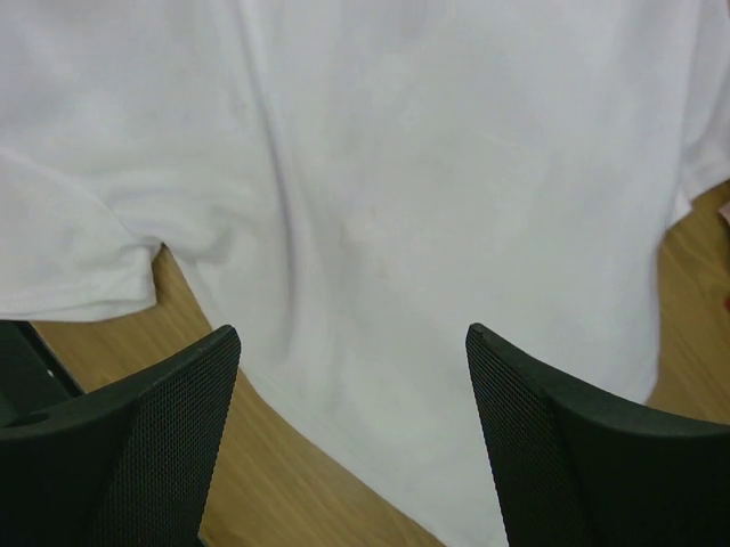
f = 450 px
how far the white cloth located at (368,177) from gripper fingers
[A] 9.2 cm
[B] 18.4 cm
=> [B] 18.4 cm
